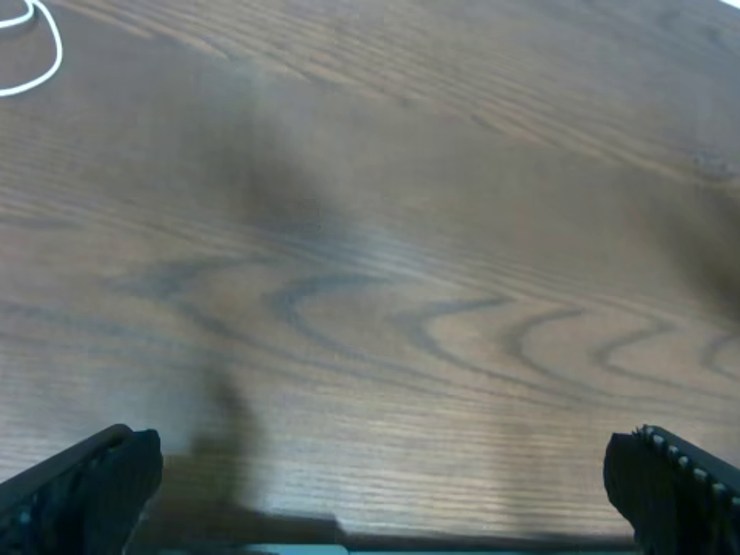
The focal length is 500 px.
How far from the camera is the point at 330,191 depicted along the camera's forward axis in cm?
43.9

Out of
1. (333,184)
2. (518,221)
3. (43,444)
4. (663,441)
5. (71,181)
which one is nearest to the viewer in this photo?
(663,441)

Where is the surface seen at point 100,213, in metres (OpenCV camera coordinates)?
(-0.200, -0.048, 0.378)

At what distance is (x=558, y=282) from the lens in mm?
481

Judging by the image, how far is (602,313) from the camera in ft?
1.594

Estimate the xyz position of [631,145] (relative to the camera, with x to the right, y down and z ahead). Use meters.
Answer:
(0.305, -0.154, 0.572)

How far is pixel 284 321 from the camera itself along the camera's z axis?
39.3cm

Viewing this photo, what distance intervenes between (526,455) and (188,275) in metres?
0.311

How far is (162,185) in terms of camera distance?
398mm

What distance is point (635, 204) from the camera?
54.5cm

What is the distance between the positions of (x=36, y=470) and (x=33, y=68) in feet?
1.412

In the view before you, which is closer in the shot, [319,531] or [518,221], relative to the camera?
[319,531]

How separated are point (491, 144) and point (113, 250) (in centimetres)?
36.0

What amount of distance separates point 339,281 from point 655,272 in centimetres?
34.7

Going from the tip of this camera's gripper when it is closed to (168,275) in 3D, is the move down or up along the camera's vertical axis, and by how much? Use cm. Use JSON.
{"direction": "up", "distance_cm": 3.6}

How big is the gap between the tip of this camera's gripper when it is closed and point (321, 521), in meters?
0.300

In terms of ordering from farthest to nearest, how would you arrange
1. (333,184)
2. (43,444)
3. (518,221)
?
(518,221), (333,184), (43,444)

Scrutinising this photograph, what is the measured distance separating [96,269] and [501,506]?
36.0 centimetres

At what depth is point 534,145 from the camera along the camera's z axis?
52.6 cm

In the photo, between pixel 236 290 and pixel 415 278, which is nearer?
pixel 236 290

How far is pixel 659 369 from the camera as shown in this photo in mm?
485

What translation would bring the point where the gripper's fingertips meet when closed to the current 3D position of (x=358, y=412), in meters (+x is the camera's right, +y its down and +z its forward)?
(-0.011, 0.071, 0.293)

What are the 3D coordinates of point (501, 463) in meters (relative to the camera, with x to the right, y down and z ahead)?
(0.109, 0.154, 0.409)

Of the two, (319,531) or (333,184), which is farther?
(333,184)

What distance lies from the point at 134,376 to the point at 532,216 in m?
0.380

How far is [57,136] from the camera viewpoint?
0.386 m

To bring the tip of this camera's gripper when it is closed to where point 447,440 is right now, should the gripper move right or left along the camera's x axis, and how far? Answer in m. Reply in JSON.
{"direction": "right", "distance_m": 0.061}
